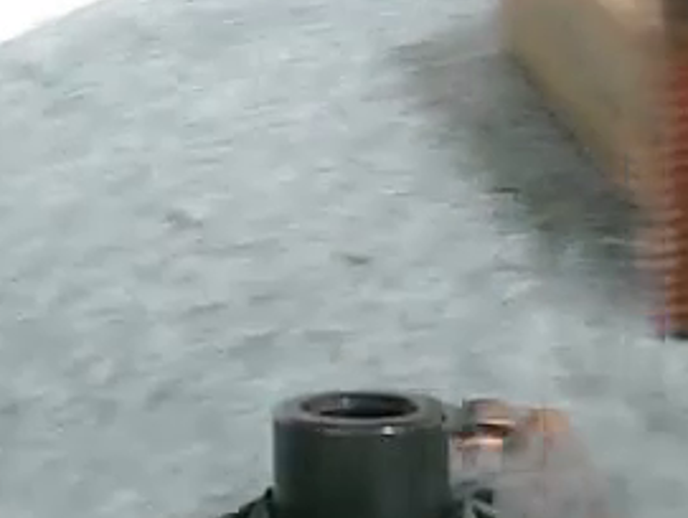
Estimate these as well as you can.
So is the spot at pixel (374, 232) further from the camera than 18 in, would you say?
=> no
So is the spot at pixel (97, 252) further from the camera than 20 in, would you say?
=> no
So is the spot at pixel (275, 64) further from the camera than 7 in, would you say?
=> yes
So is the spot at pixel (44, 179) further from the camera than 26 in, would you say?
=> no
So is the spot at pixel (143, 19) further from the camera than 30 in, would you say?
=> no
